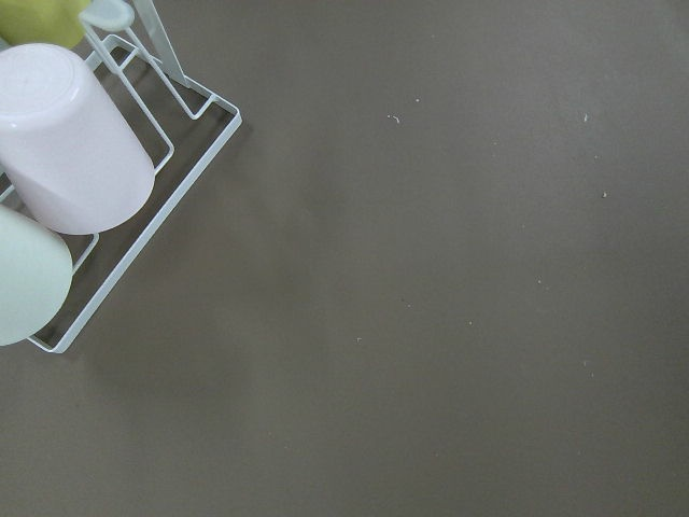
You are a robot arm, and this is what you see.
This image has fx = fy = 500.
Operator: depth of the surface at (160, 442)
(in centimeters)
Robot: 34.6 cm, roughly.
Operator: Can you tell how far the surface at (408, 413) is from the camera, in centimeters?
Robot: 36.1 cm or so.
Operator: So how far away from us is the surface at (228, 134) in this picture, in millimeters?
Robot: I'd estimate 403 mm.
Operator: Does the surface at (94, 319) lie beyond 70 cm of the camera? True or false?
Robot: False.
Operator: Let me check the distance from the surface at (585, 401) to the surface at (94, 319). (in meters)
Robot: approx 0.366 m
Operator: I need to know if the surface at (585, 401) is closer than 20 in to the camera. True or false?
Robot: True.
